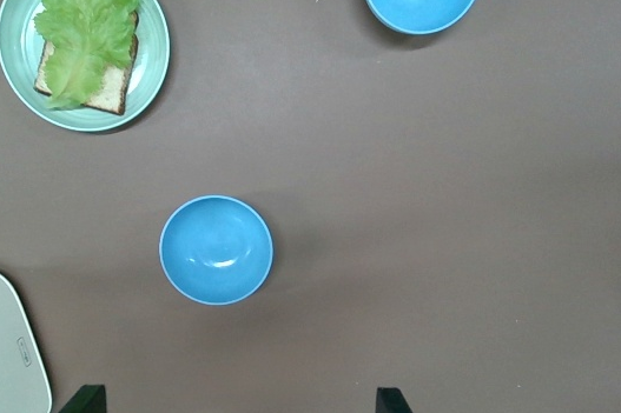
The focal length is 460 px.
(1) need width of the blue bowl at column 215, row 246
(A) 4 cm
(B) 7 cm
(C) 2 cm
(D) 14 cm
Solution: D
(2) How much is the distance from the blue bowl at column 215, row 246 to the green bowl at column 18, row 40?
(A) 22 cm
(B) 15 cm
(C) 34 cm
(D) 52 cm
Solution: C
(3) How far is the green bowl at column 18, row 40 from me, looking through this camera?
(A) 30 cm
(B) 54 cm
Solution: B
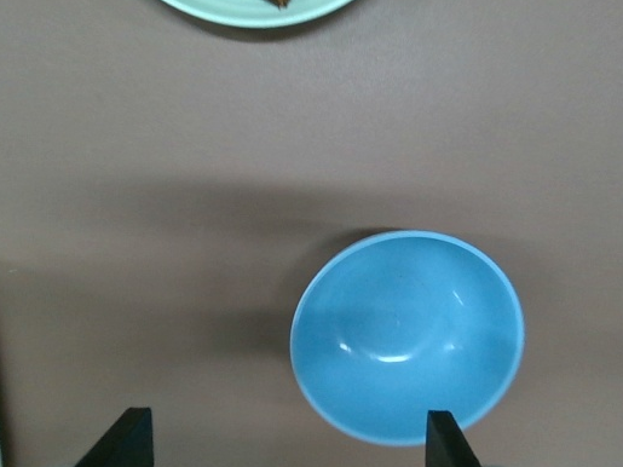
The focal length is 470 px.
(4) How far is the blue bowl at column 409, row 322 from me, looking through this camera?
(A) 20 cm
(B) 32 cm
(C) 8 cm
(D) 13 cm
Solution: B
